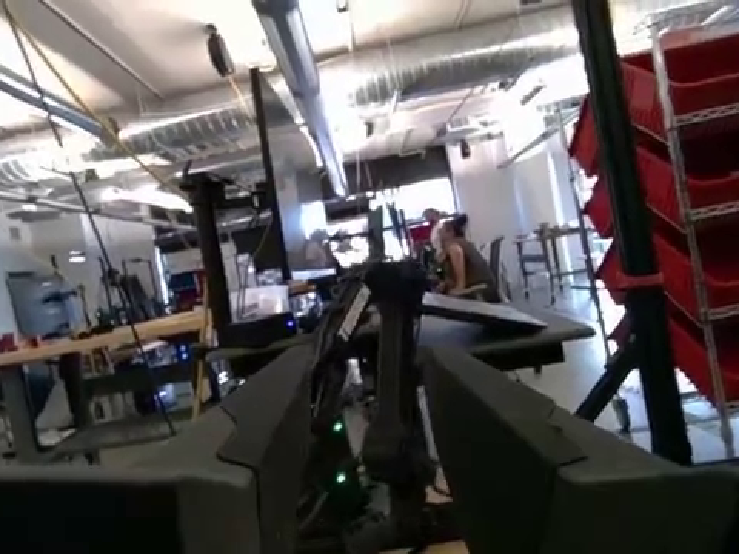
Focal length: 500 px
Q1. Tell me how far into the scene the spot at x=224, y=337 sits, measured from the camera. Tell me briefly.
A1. 1066mm or so.

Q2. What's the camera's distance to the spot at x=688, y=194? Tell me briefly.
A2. Roughly 1832mm.

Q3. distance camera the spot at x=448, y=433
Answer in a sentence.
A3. I'd say 92mm.

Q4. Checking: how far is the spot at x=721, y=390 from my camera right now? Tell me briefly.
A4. Somewhere near 1829mm.

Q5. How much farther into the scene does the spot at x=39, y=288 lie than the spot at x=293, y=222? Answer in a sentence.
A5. The gap is 2637mm.

